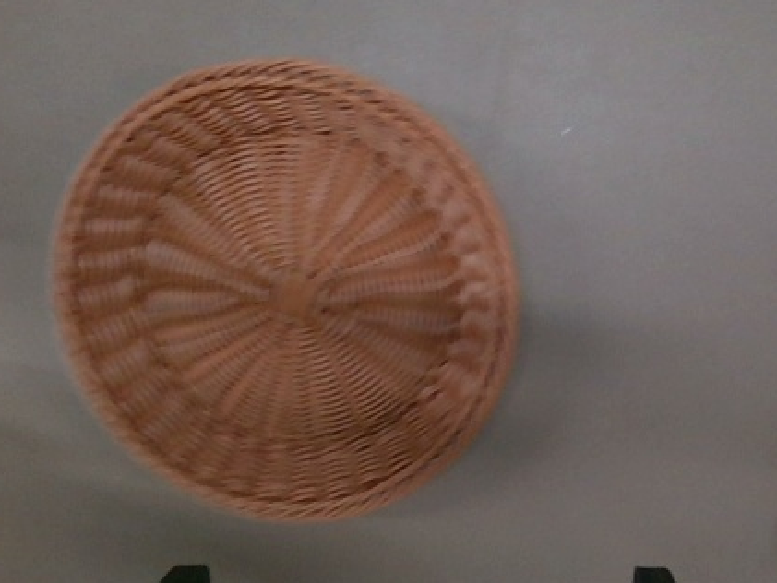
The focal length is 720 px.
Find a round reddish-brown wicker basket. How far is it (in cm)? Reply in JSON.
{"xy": [285, 279], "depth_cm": 48.3}
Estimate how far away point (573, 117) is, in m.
0.473
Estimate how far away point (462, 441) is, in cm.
46.7
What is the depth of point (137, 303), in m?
0.490
